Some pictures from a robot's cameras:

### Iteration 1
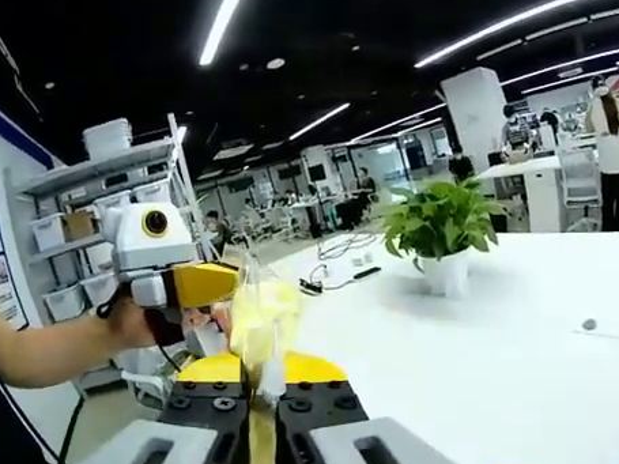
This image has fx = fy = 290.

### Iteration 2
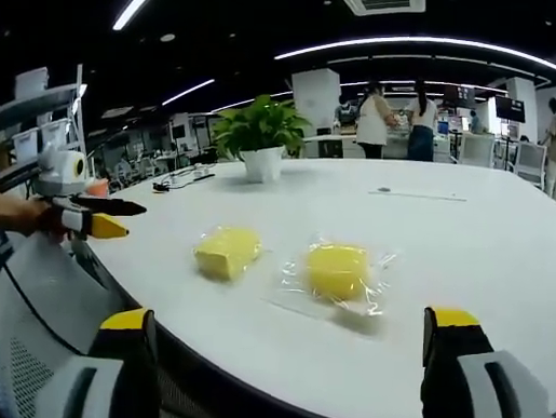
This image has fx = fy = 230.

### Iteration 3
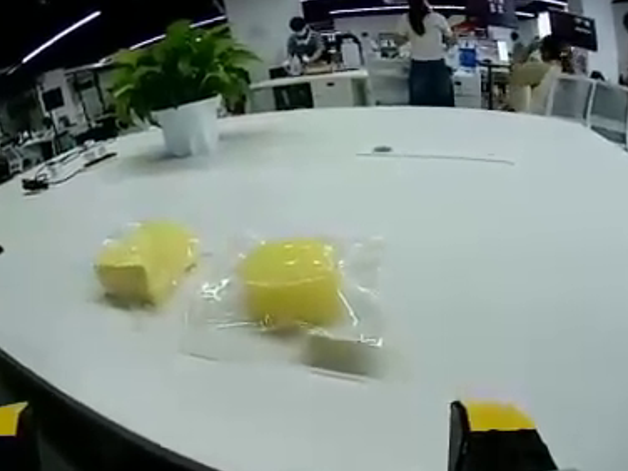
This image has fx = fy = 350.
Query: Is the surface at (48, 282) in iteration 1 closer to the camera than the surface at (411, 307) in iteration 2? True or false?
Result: False
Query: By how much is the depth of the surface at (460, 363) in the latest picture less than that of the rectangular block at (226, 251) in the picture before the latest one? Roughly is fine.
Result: 0.1 metres
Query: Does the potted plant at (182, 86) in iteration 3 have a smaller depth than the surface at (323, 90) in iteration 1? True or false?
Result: True
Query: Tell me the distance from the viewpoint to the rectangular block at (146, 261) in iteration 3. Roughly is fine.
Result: 0.3 metres
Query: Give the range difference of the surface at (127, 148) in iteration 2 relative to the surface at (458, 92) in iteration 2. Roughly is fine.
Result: 2.9 metres
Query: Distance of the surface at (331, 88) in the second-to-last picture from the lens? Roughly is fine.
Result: 5.1 metres
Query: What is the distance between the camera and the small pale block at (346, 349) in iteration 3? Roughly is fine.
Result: 0.2 metres
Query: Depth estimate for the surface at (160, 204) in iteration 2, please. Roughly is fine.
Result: 0.8 metres
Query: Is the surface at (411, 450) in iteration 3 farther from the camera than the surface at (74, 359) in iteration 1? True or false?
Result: False
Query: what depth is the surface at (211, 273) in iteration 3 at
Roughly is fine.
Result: 0.3 metres
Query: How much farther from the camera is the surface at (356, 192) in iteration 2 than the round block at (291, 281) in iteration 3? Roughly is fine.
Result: 0.4 metres
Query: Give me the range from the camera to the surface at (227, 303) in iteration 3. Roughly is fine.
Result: 0.3 metres
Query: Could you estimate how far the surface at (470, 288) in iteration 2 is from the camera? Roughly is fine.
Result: 0.2 metres
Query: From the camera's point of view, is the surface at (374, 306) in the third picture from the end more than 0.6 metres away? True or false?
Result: True
